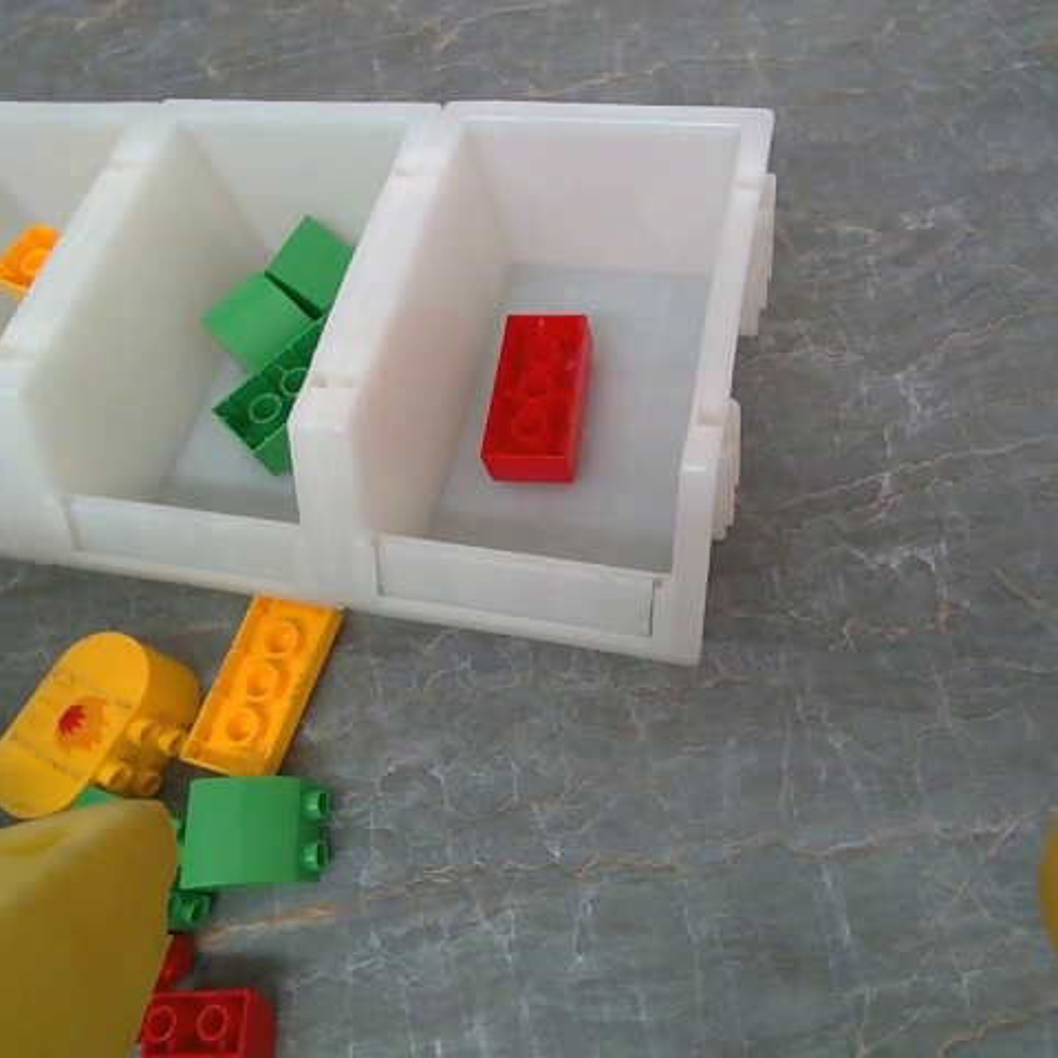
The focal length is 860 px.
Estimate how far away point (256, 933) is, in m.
0.274
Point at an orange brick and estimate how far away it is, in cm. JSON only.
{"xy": [23, 256], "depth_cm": 36.4}
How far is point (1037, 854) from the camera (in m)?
0.251
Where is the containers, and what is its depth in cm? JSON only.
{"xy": [556, 135], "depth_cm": 30.9}
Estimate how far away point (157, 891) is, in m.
0.091
